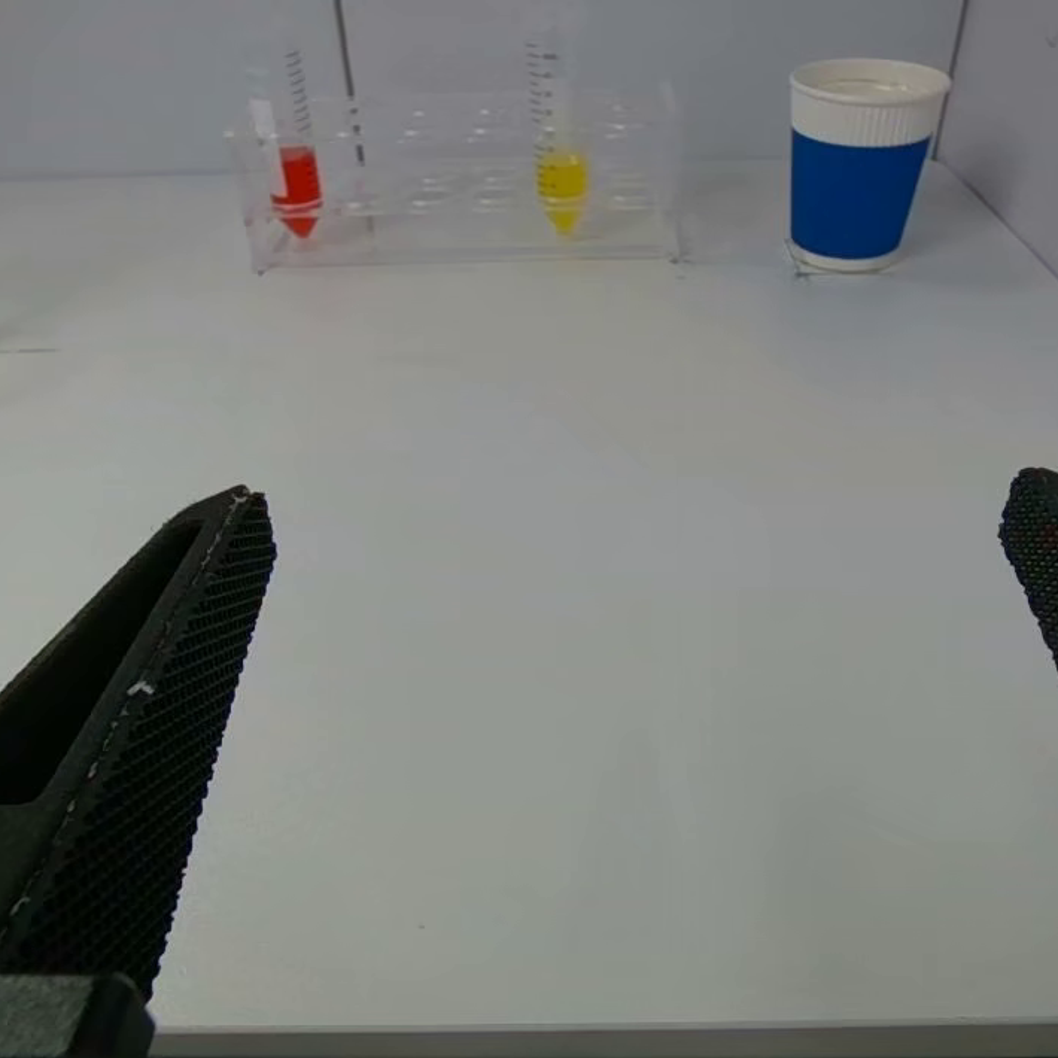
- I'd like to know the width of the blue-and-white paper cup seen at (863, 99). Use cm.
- 6.2cm
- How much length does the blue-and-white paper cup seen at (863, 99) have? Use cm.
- 10.8cm
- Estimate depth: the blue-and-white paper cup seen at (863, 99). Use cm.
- 44.5cm
